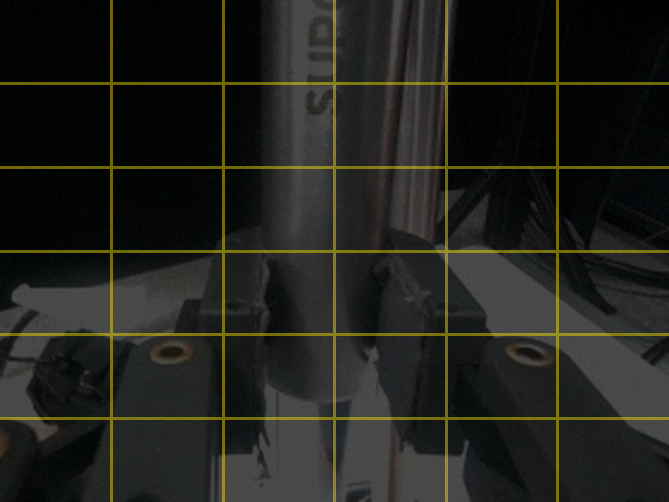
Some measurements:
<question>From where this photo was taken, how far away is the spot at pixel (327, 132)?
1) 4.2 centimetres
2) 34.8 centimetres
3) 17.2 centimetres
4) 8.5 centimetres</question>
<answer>4)</answer>
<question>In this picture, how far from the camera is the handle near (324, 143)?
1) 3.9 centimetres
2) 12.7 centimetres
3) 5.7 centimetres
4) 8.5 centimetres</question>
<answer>4)</answer>
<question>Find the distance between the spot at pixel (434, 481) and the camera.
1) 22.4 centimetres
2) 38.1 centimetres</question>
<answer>2)</answer>
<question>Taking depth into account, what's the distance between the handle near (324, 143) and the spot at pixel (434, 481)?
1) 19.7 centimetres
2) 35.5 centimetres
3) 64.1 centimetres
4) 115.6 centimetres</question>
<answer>2)</answer>
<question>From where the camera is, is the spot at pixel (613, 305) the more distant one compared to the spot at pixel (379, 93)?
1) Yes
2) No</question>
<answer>1)</answer>
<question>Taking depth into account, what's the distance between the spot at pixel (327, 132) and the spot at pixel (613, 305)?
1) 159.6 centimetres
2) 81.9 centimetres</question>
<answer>1)</answer>
